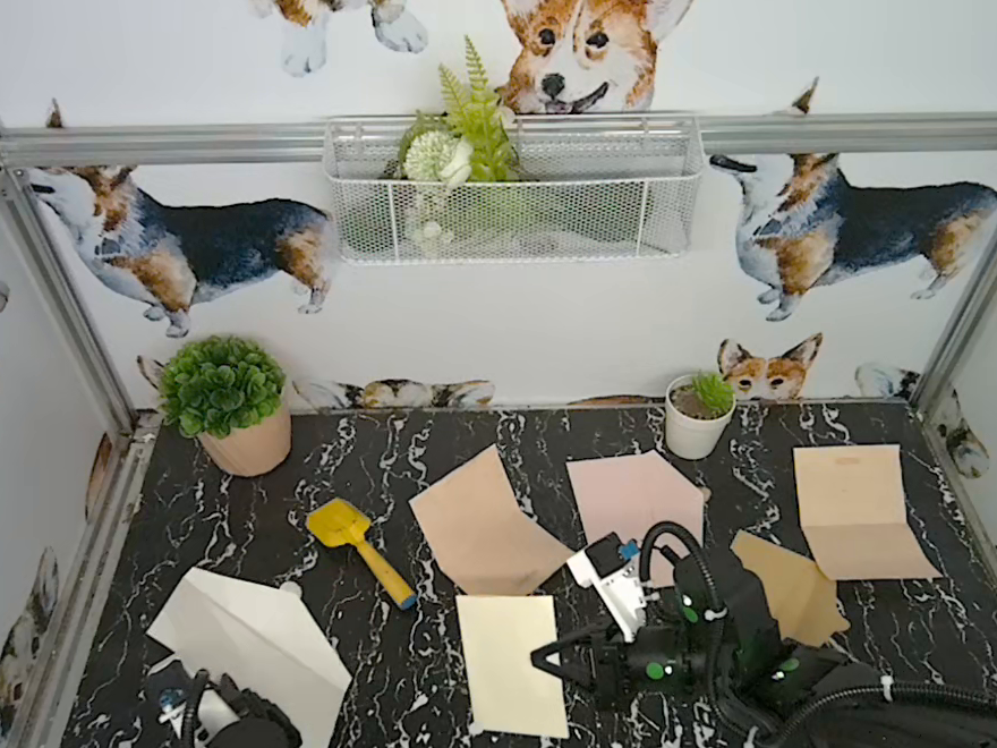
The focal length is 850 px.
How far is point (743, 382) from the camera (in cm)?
126.0
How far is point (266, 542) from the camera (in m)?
1.10
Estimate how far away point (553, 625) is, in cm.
79.5
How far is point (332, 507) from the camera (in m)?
1.12
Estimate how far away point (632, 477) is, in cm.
116.7
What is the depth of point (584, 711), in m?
0.94
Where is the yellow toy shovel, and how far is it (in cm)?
(339, 523), 108.9 cm
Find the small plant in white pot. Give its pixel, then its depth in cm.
(699, 405), 113.1 cm
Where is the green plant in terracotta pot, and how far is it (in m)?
(224, 393), 1.036 m
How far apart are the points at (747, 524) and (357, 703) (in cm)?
54.7
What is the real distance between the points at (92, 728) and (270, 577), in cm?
25.6
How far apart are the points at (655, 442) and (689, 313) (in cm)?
18.4
